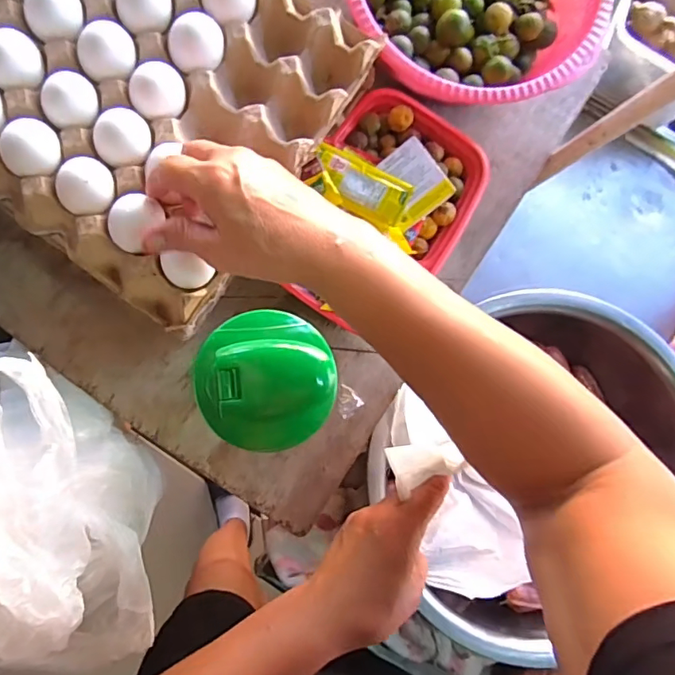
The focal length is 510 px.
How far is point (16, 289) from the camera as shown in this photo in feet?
1.451

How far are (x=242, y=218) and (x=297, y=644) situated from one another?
283 millimetres

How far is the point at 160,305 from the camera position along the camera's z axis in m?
0.393

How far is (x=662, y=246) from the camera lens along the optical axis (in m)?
0.747

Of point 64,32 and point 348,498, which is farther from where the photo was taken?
point 348,498

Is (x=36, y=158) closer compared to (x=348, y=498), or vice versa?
(x=36, y=158)

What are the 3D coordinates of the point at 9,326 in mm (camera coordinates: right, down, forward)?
(-307, -10, 439)

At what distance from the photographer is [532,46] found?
1.692 feet

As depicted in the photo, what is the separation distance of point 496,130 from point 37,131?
425mm

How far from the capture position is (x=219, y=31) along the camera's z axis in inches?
15.24

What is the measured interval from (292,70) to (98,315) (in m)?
0.274

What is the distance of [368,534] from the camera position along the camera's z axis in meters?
0.376

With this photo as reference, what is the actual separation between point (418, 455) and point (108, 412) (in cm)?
27.8

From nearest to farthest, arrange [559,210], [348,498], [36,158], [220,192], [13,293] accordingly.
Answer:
1. [220,192]
2. [36,158]
3. [13,293]
4. [348,498]
5. [559,210]

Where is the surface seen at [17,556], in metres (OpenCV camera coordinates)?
(-0.173, 0.118, 0.254)

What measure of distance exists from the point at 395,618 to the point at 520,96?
17.01 inches

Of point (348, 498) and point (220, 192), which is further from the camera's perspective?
point (348, 498)

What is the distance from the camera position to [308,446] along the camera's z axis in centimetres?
48.7

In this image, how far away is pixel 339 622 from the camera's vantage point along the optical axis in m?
0.347

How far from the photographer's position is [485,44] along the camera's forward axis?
49.3cm

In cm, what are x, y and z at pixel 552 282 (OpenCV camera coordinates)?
(28.6, -7.5, 73.8)

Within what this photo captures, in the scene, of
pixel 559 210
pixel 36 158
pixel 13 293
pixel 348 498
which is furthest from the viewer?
pixel 559 210

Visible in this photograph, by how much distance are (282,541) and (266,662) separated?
0.263 m
